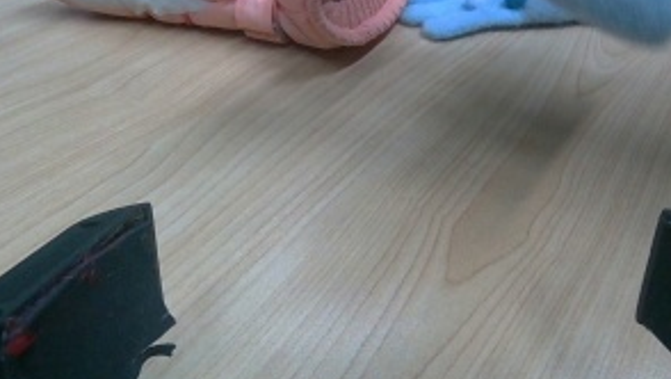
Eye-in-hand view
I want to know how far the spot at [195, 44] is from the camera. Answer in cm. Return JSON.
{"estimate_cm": 26.6}
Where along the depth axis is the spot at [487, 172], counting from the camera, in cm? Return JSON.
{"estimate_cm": 18.4}
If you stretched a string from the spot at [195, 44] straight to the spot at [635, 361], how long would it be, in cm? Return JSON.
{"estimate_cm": 24.1}
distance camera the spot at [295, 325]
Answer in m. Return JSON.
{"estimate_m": 0.139}
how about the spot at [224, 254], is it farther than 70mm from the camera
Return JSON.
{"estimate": true}
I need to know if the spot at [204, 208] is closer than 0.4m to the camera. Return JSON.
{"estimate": true}
